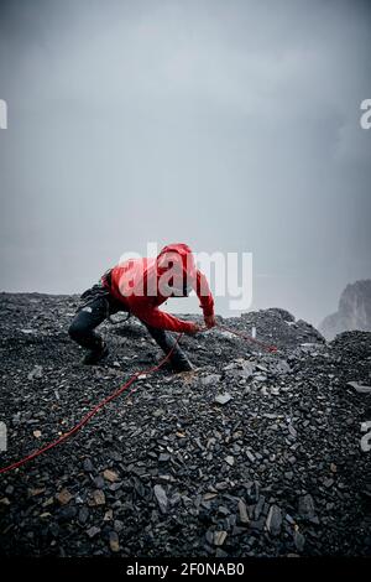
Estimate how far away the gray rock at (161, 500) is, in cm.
289.1
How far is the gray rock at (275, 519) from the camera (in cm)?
273.0
